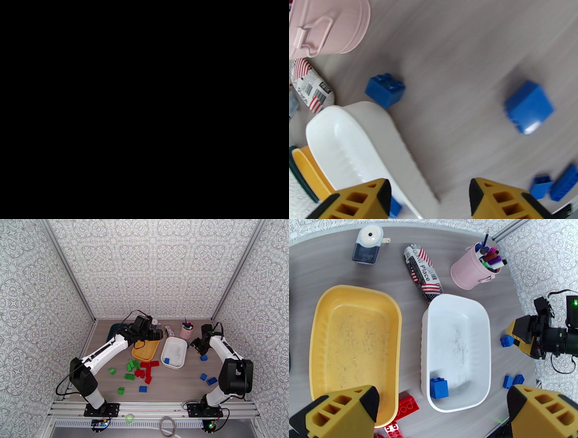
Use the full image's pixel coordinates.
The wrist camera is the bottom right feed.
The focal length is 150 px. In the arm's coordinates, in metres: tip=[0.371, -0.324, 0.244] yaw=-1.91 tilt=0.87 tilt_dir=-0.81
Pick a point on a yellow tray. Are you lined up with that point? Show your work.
Yellow tray: at (321, 327)
Going straight down, the gripper lands at: (385, 374)
Gap right in the image: about -0.142 m
Gap up in the image: about 0.076 m
Image right, in the arm's axes = (cos(yaw), sin(yaw)) = (cos(-1.91), sin(-1.91)) = (-0.333, -0.943)
Image up, in the arm's axes = (-sin(yaw), cos(yaw)) = (0.943, -0.333)
Move = gap right * image right + gap up * image up = -0.142 * (-0.333, -0.943) + 0.076 * (0.943, -0.333) = (0.119, 0.109) m
New position = tip + move = (0.371, -0.324) + (0.119, 0.109) = (0.490, -0.215) m
Length of the move = sqrt(0.119^2 + 0.109^2) = 0.161 m
Lined up (within 0.02 m)? 0.161 >= 0.02, so no
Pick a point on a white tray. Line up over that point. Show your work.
White tray: at (458, 308)
Going straight down, the gripper lands at: (385, 374)
Gap right in the image: about 0.161 m
Gap up in the image: about 0.160 m
Image right, in the arm's axes = (cos(yaw), sin(yaw)) = (cos(-1.91), sin(-1.91)) = (-0.333, -0.943)
Image up, in the arm's axes = (-sin(yaw), cos(yaw)) = (0.943, -0.333)
Move = gap right * image right + gap up * image up = 0.161 * (-0.333, -0.943) + 0.160 * (0.943, -0.333) = (0.097, -0.205) m
New position = tip + move = (0.371, -0.324) + (0.097, -0.205) = (0.468, -0.529) m
Length of the move = sqrt(0.097^2 + (-0.205)^2) = 0.227 m
Lined up before the move (within 0.02 m)? 0.227 >= 0.02, so no
